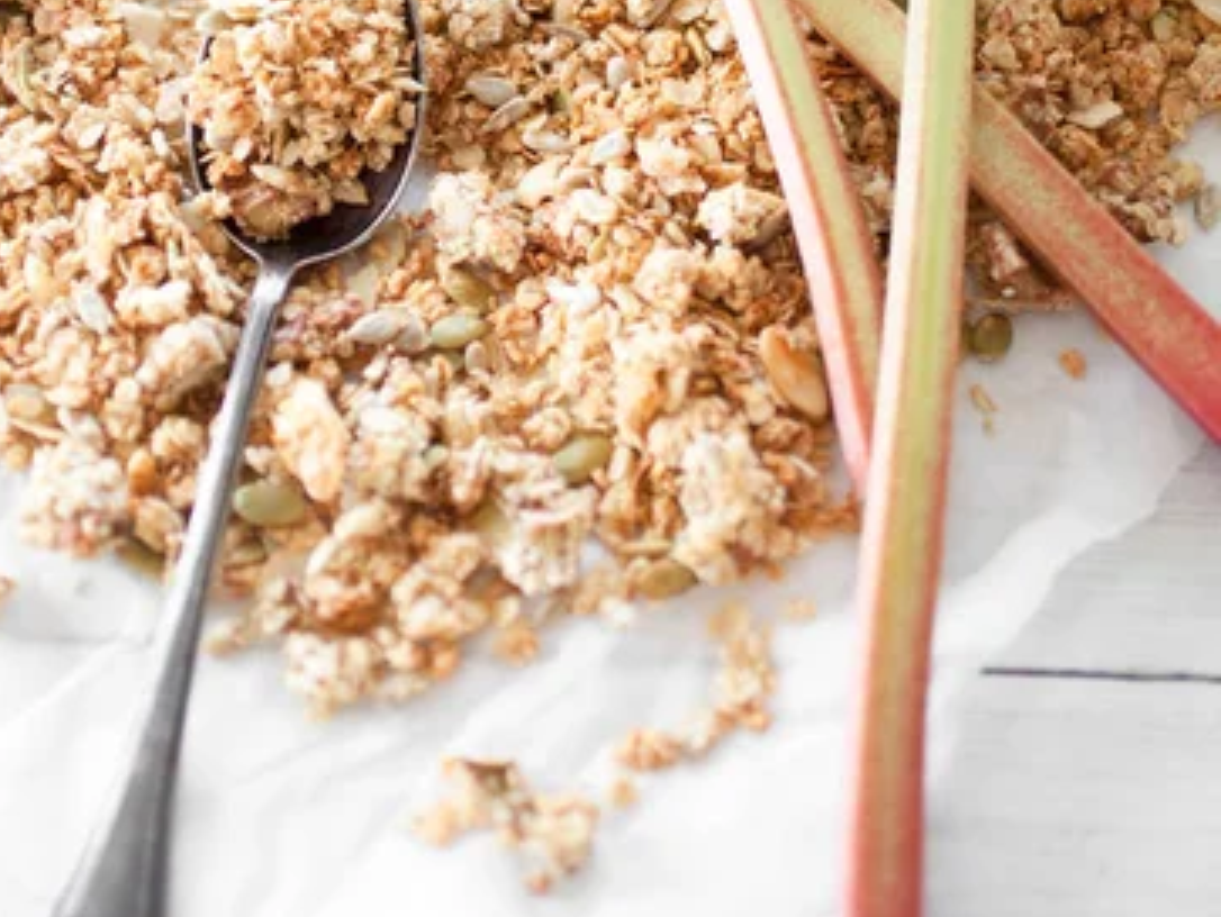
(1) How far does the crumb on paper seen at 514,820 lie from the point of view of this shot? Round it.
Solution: Roughly 21 inches.
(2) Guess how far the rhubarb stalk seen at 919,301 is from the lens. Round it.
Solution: That's 21 inches.
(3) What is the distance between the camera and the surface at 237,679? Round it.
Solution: It's 21 inches away.
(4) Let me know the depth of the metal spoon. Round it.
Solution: 21 inches or so.
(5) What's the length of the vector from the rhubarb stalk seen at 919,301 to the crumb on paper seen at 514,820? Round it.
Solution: About 4 inches, straight-line.
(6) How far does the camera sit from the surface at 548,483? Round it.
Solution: 22 inches.
